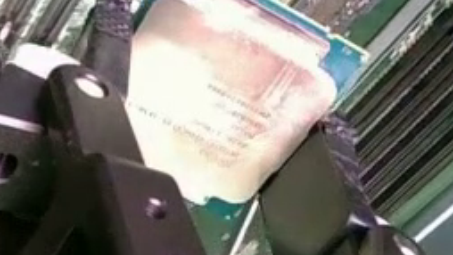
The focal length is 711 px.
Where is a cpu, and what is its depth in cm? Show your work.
Location: (252, 102)
Opposite edges: (132, 41), (302, 139)
Size in the image = sqrt((302 - 132)^2 + (139 - 41)^2) = 196 px
Actual size: about 4.2 cm
Depth = focal length * actual size / size in the image = 711 * 4.2 / 196 = 15.2 cm
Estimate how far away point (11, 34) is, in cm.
20.5
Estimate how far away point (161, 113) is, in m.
0.147
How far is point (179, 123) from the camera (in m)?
0.148
